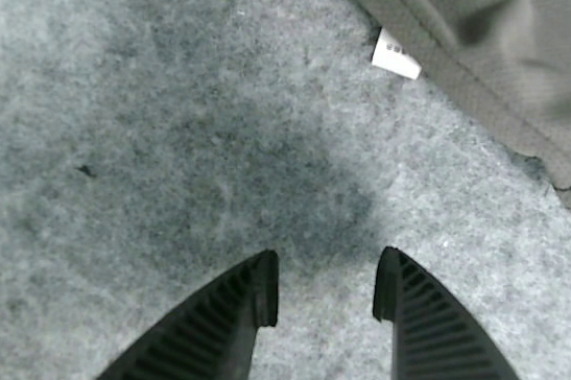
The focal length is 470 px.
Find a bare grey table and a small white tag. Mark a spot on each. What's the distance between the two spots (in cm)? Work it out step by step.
Bare grey table: at (151, 135), depth ≈ 13.0 cm
Small white tag: at (396, 53), depth ≈ 13.6 cm
Difference across the image ≈ 7.2 cm
Depth difference = 13.6 - 13.0 = 0.6 cm
Straight-line distance = √(difference across the image² + depth difference²) = √(7.2² + 0.6²) = 7.2 cm
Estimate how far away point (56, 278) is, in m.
0.125
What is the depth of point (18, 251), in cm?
12.5
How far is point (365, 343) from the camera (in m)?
0.132
